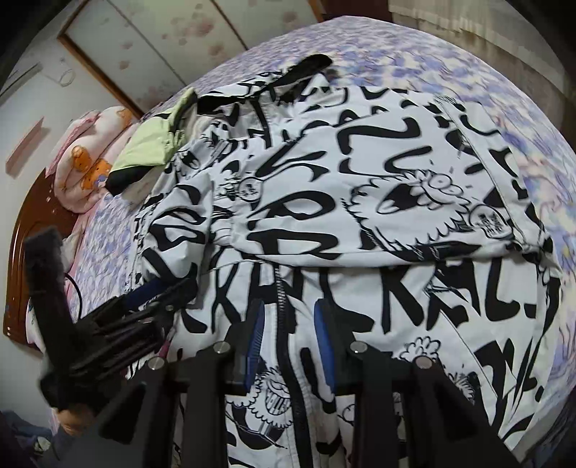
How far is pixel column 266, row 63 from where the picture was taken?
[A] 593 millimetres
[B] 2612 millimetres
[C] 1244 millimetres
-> [A]
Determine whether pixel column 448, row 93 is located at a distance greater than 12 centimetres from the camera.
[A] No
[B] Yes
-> [B]
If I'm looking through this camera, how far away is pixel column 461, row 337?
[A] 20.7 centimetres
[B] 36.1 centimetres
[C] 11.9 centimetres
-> [C]
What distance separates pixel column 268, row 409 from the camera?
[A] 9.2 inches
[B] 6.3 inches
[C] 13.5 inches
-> [B]
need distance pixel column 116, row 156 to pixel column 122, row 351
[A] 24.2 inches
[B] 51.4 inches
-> [B]
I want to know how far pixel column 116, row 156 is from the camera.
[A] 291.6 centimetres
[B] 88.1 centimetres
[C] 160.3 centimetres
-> [B]
